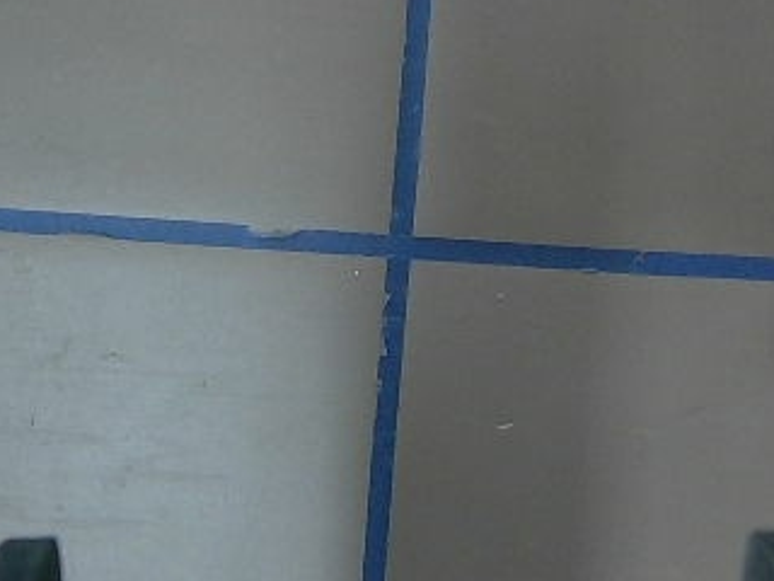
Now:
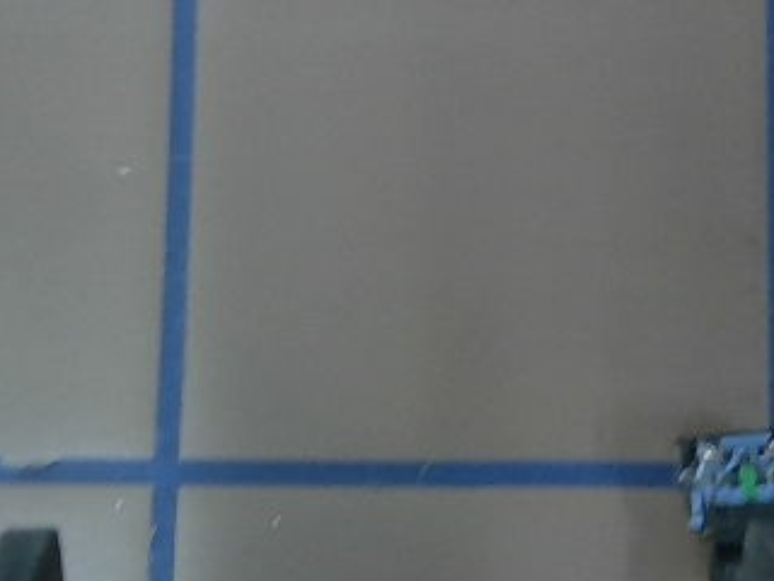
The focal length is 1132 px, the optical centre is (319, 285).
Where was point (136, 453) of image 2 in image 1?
[373, 228]
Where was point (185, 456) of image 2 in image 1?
[417, 233]
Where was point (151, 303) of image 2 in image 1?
[393, 86]
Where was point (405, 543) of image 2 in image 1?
[615, 320]
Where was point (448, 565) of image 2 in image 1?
[653, 342]
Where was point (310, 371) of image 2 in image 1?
[540, 159]
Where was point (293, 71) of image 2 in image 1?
out of view
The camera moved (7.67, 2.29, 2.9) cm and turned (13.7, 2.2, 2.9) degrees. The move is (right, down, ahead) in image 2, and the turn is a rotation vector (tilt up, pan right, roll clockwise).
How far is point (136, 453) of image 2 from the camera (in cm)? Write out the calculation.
Match in image 1: (373, 228)
Lens distortion: small
Without the rotation = (373, 228) rotated by (-13.7, -2.2, -2.9) degrees = (334, 500)
Shift in x = 334 − 136 = 198 px
Pixels from centre = 334 − 319 = 15 px
Depth = (focal length × move right − pixels from centre × move ahead) ÷ shift = (1132 × 7.67 − 15 × 2.9) ÷ 198 = (8682.44 − 43.5) ÷ 198 = 8638.94 ÷ 198 = 43.6 cm
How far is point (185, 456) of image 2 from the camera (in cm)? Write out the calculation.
Match in image 1: (417, 233)
Lens distortion: small
Without the rotation = (417, 233) rotated by (-13.7, -2.2, -2.9) degrees = (379, 502)
Shift in x = 379 − 185 = 194 px
Pixels from centre = 379 − 319 = 60 px
Depth = (focal length × move right − pixels from centre × move ahead) ÷ shift = (1132 × 7.67 − 60 × 2.9) ÷ 194 = (8682.44 − 174) ÷ 194 = 8508.44 ÷ 194 = 43.9 cm
